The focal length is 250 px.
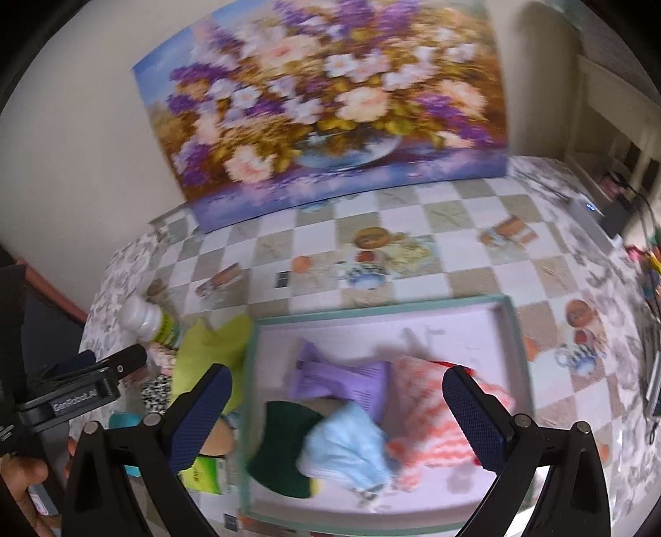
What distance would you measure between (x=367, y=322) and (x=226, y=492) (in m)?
0.273

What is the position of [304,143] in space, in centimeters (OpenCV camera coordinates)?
(-4.6, -22.6, 33.8)

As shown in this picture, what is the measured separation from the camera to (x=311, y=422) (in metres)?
0.214

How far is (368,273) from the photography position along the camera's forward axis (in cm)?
31.5

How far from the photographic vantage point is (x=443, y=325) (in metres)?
0.257

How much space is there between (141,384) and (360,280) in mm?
399

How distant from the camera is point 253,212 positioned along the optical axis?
16.61 inches

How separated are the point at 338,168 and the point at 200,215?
27.3cm

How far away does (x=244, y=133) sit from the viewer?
1.058 ft

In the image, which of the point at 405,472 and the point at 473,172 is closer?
the point at 405,472

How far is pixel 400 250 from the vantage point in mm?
320

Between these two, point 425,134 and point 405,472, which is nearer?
point 405,472

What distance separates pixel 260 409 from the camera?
259mm

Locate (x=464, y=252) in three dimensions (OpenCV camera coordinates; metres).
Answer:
(0.167, -0.051, 0.296)

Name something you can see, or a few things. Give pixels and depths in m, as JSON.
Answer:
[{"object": "teal-rimmed tray", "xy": [512, 325], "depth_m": 0.219}, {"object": "light-blue cloth", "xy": [343, 450], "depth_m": 0.184}, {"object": "pink-and-white knit", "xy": [429, 413], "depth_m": 0.171}]

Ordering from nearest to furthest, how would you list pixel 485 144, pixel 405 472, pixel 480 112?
pixel 405 472 → pixel 480 112 → pixel 485 144

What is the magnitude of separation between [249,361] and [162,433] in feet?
0.701

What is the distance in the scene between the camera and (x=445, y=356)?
0.792 feet
